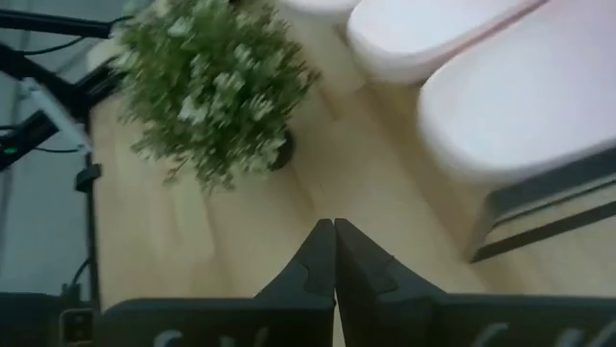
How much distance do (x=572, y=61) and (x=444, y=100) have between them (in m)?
0.062

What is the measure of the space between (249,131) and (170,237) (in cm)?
25.5

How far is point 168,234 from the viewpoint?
0.437 meters

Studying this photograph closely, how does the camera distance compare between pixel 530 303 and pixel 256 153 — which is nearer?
pixel 530 303

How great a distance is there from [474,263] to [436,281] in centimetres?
3.8

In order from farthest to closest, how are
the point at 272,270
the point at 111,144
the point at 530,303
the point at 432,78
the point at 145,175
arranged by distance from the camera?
the point at 111,144
the point at 145,175
the point at 272,270
the point at 432,78
the point at 530,303

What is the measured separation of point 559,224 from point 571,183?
182mm

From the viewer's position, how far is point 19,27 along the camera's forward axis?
0.483 metres

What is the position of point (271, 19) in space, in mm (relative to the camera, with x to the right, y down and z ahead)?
(-30, -138, 277)

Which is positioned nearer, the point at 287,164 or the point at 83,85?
the point at 287,164

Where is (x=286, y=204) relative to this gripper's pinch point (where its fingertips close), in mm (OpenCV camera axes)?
(-35, 17, 275)

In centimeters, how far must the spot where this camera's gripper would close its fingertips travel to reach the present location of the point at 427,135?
9.1

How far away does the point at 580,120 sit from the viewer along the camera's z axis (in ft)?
0.462

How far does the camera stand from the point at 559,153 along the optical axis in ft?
0.456

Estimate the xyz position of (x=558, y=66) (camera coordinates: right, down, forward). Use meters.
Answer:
(0.127, -0.054, 0.156)

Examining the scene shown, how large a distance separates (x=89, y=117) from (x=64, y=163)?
0.102 metres

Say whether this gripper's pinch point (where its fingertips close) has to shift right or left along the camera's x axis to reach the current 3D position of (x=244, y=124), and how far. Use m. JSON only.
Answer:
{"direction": "left", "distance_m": 0.061}

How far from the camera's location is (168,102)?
0.786 feet

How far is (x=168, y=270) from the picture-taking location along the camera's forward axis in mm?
415

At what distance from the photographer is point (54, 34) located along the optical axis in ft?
1.772

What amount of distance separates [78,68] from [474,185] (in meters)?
0.762

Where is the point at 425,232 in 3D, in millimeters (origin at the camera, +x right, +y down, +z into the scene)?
(121, 57, 315)

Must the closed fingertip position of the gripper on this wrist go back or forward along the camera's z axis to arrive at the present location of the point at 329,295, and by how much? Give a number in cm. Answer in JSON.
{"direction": "back", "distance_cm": 5.0}

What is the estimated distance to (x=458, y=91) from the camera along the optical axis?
16.8cm

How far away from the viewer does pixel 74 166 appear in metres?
0.582

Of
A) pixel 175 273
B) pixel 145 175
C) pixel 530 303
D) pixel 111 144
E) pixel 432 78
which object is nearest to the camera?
pixel 530 303
